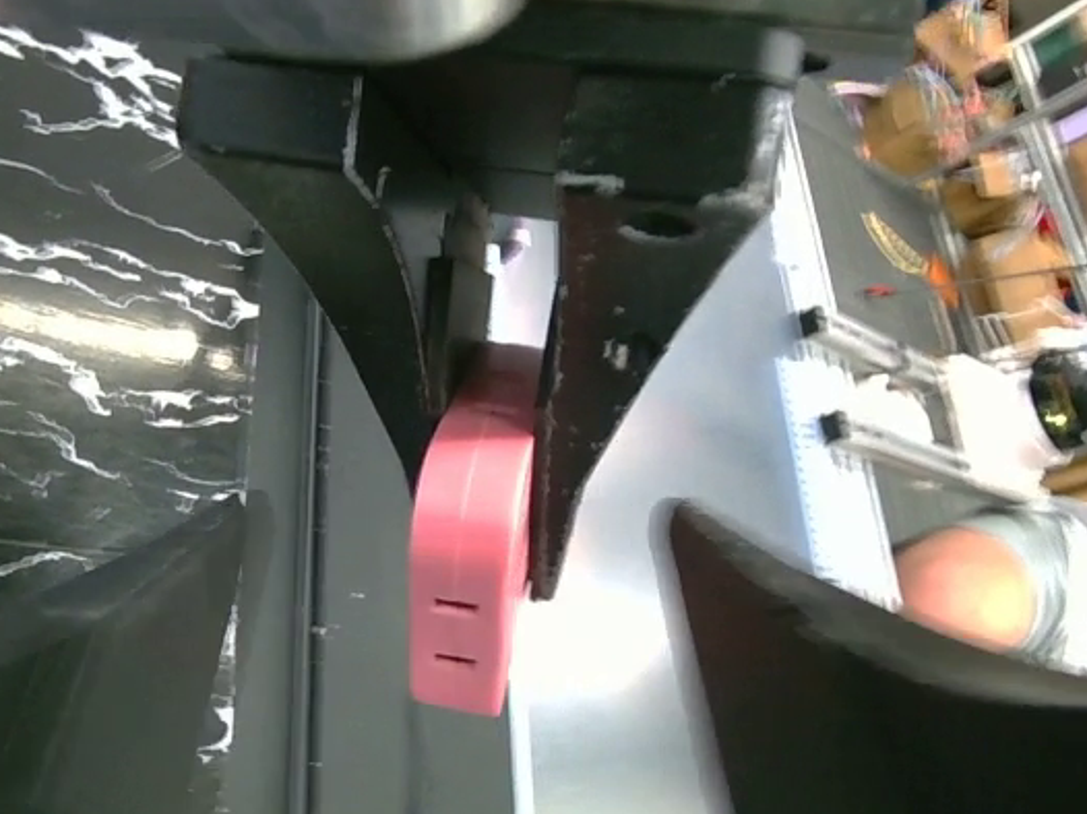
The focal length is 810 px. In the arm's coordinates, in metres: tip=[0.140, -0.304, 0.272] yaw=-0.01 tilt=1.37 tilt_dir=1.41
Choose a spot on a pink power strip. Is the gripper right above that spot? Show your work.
Pink power strip: at (474, 490)
Where the gripper would land: (459, 518)
Gap right in the image ≈ -0.011 m
Gap up in the image ≈ -0.003 m
Image right, in the arm's axes = (cos(yaw), sin(yaw)) = (cos(-0.01), sin(-0.01)) = (1.000, -0.010)
Image up, in the arm's axes = (-sin(yaw), cos(yaw)) = (0.010, 1.000)
Move = gap right · image right + gap up · image up = -0.011 · (1.000, -0.010) + (-0.003) · (0.010, 1.000) = (-0.011, -0.003) m
Target = tip + move = (0.140, -0.304) + (-0.011, -0.003) = (0.129, -0.307) m
Length of the move = √((-0.011)² + (-0.003)²) = 0.011 m
Lined up (within 0.02 m)? 0.011 < 0.02, so yes
